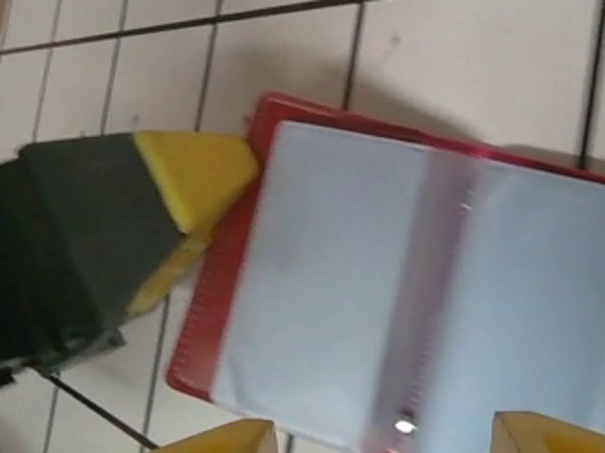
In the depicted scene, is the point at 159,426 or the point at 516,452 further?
the point at 159,426

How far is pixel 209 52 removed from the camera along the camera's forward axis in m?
0.345

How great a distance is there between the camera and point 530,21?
0.691 ft

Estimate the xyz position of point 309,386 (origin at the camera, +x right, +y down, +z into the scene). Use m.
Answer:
(0.003, 0.049, 0.226)

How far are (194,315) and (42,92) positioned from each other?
1.020 ft

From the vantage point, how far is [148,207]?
0.734 feet

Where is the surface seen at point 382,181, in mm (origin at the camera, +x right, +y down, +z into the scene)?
(25, -14, 219)

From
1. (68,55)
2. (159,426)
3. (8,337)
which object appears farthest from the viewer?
(68,55)

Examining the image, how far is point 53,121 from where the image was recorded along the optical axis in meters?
0.475

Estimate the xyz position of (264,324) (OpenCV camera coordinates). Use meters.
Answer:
(-0.012, 0.031, 0.235)

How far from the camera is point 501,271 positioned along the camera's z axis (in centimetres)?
20.5

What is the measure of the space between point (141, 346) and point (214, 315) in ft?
0.421

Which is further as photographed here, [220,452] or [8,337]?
[8,337]

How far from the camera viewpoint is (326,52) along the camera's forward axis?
28.1 centimetres

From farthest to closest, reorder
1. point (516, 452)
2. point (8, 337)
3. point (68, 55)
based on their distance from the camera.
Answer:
point (68, 55) → point (8, 337) → point (516, 452)

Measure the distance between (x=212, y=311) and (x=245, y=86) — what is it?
0.384ft

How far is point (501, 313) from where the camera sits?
20.3 cm

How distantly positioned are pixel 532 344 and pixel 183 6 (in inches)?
10.14

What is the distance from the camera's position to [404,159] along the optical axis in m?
0.215

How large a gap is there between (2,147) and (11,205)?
0.356 metres

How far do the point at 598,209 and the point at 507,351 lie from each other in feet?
0.155

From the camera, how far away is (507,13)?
0.217 meters

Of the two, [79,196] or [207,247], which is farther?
[207,247]
